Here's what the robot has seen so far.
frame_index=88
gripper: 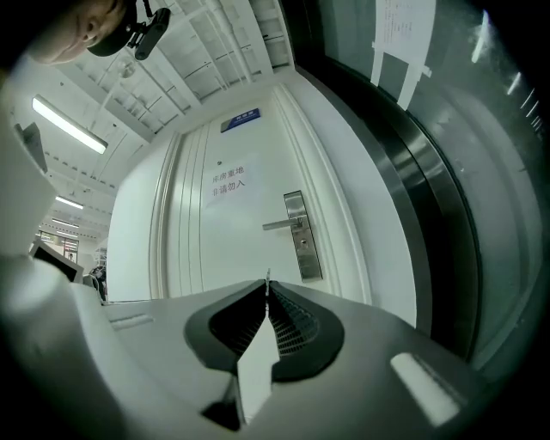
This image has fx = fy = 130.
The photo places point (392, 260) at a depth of 32.1 centimeters.
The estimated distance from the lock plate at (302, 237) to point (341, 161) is 33.3 centimeters.
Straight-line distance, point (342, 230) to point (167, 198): 100.2 centimeters.
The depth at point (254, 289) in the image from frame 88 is 8.9 centimeters.
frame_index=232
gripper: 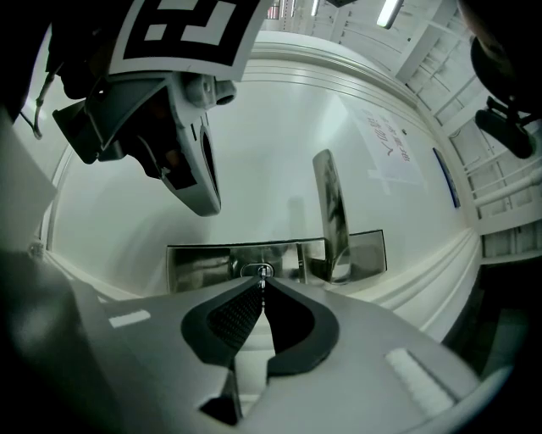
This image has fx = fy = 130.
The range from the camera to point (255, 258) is 14.7 centimeters.
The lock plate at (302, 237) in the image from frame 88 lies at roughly 44.5 centimeters from the camera.
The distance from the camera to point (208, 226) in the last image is 16.0 centimeters.
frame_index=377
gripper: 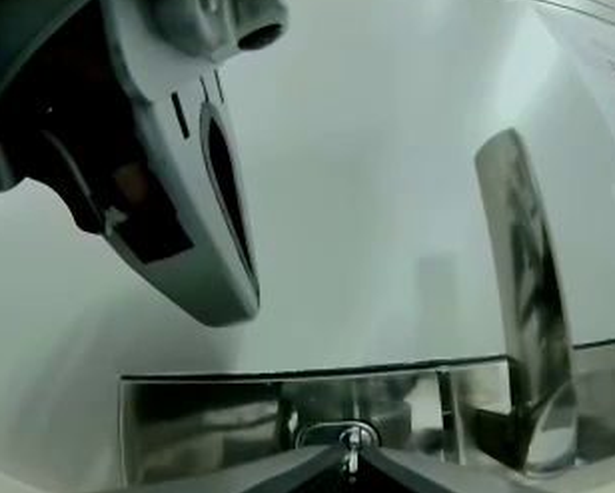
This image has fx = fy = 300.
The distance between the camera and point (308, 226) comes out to 17.8 centimeters.
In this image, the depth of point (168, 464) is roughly 13.1 centimeters.
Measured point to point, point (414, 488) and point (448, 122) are 21.9 centimeters apart.
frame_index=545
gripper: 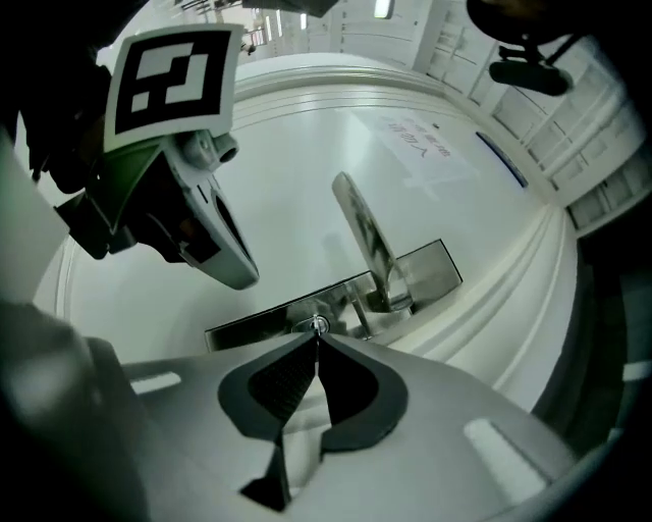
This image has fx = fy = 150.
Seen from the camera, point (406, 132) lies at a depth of 29.0 centimeters.
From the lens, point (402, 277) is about 10.7 centimeters away.
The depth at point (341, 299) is 15.5 centimeters.
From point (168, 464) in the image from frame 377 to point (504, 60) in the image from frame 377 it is 39.2 centimeters.
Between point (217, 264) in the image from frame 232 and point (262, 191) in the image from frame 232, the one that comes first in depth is point (217, 264) in the image from frame 232.
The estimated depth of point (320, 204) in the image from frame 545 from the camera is 20.8 centimeters.
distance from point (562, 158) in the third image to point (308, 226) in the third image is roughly 19.2 centimeters
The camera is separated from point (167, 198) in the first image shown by 72.1 centimeters.
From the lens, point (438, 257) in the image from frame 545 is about 18.1 centimeters away.
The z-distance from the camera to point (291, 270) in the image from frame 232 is 14.1 centimeters.
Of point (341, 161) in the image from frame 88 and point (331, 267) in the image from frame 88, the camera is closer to point (331, 267) in the image from frame 88.
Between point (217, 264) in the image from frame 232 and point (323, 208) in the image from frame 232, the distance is 13.7 centimeters.
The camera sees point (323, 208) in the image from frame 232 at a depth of 12.0 centimeters.
